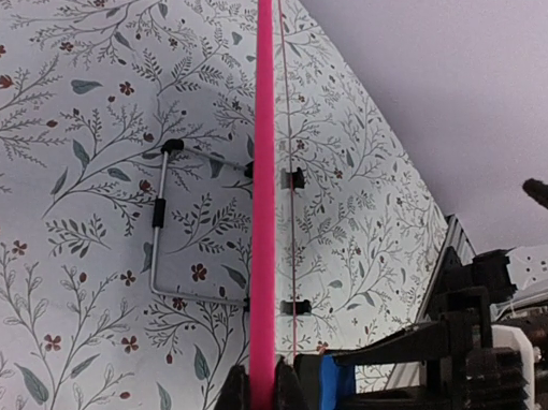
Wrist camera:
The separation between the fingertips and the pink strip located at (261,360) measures 17 mm.
